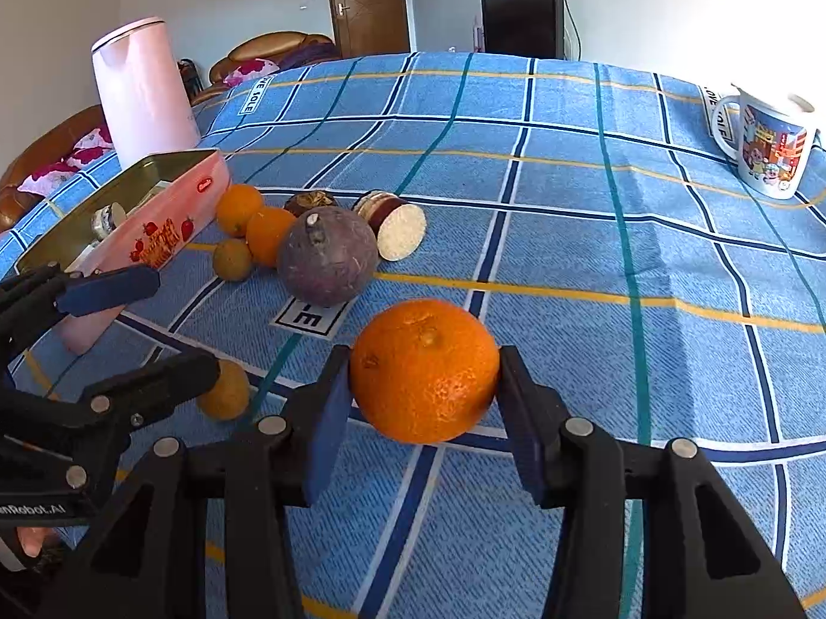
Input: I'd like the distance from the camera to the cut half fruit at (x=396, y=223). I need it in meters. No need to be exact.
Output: 0.19 m
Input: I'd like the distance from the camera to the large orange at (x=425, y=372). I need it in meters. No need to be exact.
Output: 0.10 m
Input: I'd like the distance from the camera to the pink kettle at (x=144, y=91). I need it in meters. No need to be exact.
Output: 0.35 m
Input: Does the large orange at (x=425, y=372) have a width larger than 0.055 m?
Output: nope
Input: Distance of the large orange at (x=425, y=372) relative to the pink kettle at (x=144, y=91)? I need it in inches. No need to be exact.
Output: 20 in
